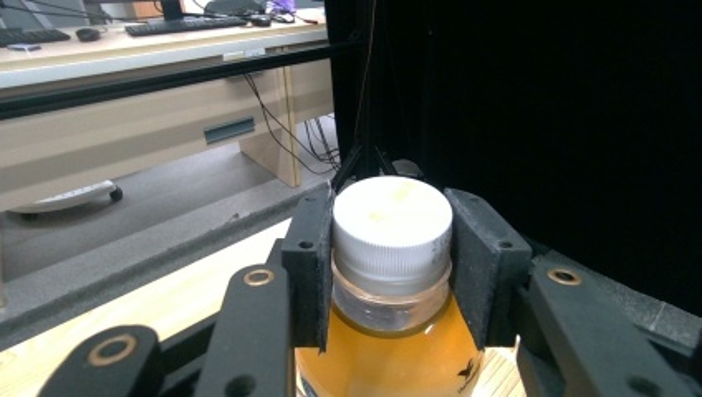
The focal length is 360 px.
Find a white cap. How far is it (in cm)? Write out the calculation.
Pixel: (386, 263)
Edges: (333, 235), (449, 235)
Size in pixels = 449 - 333 = 116 px
Physical size ≈ 2.6 cm
Depth = focal length * physical size / size in pixels = 360 * 2.6 / 116 = 8.1 cm
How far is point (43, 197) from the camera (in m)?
1.17
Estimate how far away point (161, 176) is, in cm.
190.1
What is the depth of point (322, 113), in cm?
173.7
